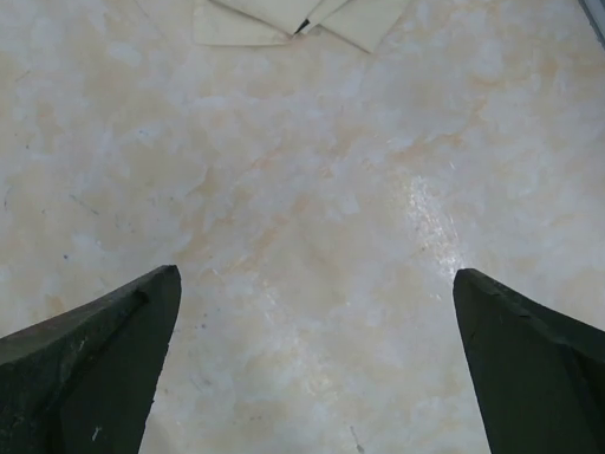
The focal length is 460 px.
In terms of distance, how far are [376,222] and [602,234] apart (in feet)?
0.519

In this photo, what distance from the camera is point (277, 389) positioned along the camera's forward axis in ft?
1.085

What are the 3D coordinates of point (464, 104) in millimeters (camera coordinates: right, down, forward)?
(112, -84, 311)

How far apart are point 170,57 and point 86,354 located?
27.2cm

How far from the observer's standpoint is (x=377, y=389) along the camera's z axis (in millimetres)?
326

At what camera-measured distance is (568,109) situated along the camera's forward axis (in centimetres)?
30.7

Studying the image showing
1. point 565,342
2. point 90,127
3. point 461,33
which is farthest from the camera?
point 90,127

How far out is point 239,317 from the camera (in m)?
0.330

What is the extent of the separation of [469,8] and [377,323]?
227 mm

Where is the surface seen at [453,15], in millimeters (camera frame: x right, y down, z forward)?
(104, -145, 309)

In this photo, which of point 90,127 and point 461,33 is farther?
point 90,127

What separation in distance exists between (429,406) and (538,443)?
249 millimetres

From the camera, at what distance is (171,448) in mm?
338

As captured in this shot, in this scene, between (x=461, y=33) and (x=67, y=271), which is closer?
(x=461, y=33)

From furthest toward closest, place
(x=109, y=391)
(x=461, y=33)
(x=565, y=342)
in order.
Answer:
(x=461, y=33) → (x=109, y=391) → (x=565, y=342)

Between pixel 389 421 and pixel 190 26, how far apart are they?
0.309 metres

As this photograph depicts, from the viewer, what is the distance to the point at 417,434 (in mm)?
326

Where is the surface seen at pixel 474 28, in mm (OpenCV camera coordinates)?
(119, -137, 308)

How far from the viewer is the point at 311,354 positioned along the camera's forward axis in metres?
0.328

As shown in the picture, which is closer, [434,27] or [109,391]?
[109,391]

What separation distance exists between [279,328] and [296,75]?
17.6cm

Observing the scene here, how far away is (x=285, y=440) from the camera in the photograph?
332mm

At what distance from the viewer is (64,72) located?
32.8cm
